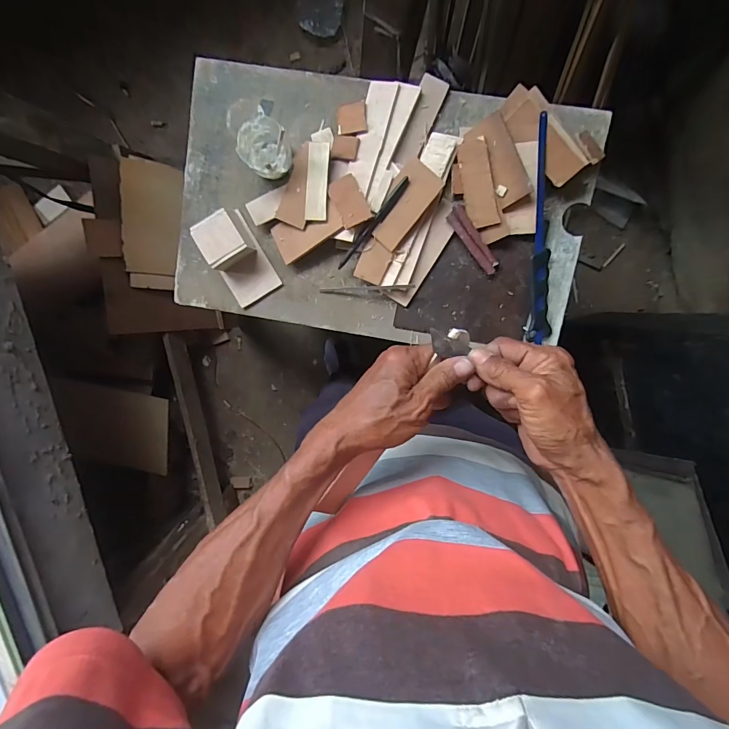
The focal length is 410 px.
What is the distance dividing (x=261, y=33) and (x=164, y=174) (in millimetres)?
495

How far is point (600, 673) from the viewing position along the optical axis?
0.623 feet

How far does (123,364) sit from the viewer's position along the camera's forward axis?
1281 mm

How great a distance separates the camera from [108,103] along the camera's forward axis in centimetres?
114.9

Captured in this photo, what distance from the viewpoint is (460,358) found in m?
0.322

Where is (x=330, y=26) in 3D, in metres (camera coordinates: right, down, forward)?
(-0.085, -0.846, 1.021)

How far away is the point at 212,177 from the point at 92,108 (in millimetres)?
888

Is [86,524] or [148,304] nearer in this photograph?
[86,524]

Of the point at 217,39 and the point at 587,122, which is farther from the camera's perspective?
the point at 217,39

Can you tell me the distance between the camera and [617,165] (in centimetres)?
107.6

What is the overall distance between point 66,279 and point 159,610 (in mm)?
1298

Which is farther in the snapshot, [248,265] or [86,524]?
[86,524]

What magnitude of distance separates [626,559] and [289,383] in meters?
1.018

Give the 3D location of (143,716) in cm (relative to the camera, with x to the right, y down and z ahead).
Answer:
(-11.8, 18.8, 21.8)

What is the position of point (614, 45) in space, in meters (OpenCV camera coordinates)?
(0.458, -0.584, 0.747)

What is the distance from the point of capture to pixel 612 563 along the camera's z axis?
0.295 metres

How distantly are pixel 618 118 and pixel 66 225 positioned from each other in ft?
5.030

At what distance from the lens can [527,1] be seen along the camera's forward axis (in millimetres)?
727

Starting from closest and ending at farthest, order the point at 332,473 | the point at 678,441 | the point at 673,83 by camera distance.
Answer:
the point at 332,473 → the point at 678,441 → the point at 673,83

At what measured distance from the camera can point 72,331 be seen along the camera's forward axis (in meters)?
1.314

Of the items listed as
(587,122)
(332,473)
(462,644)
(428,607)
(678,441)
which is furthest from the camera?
(678,441)

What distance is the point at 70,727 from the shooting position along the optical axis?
192 millimetres

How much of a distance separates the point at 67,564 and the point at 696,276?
4.610 ft
